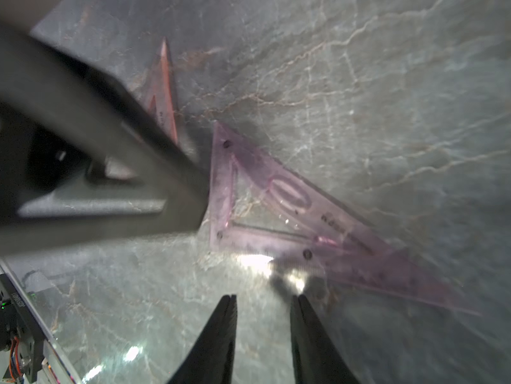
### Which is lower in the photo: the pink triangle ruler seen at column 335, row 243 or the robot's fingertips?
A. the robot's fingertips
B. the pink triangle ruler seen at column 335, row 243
A.

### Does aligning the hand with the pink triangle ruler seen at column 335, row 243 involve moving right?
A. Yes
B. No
A.

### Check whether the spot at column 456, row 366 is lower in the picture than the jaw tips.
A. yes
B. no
A.

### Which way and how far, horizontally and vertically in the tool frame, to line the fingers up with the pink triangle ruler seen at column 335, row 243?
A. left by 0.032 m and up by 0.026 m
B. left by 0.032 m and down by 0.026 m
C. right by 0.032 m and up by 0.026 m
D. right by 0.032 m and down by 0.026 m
C.

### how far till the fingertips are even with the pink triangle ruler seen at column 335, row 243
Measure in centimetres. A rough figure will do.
1 centimetre

